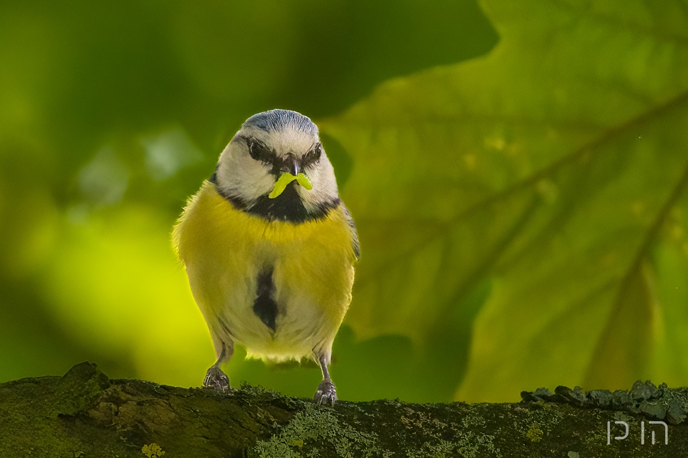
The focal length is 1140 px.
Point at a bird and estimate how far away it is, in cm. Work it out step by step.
Pixel: (269, 248)
Endpoints: (267, 111), (274, 361)
Apparent size = sqrt((274 - 267)^2 + (361 - 111)^2) = 250 px
Actual size: about 7.2 cm
Depth = focal length * actual size / apparent size = 1140 * 7.2 / 250 = 32.8 cm
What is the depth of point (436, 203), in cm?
31.9
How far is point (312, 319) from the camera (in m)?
0.337
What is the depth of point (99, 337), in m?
0.389
